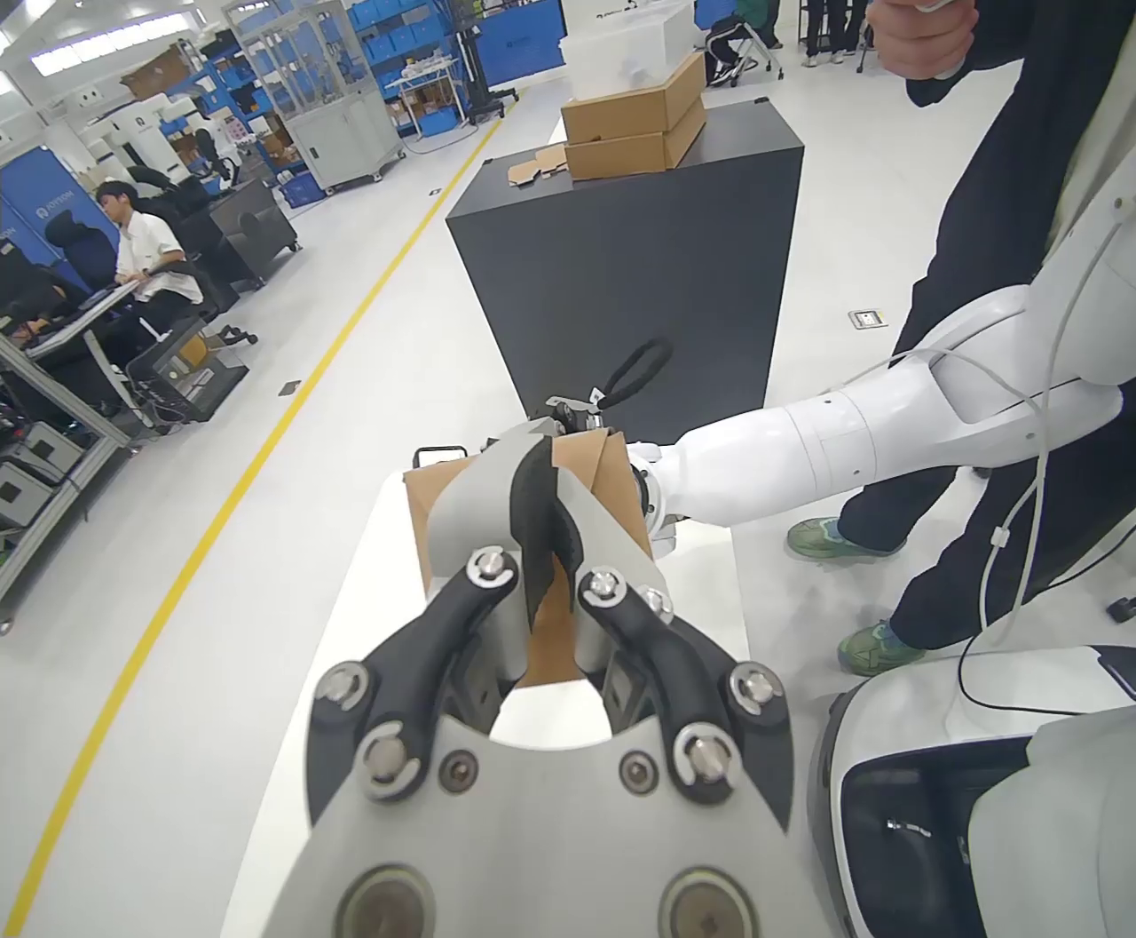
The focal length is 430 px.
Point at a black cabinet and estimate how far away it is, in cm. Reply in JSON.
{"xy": [641, 266], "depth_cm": 96.7}
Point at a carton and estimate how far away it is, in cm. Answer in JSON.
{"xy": [611, 486], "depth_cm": 13.7}
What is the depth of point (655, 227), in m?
0.90
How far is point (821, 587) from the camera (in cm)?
111.6
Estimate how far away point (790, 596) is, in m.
1.12
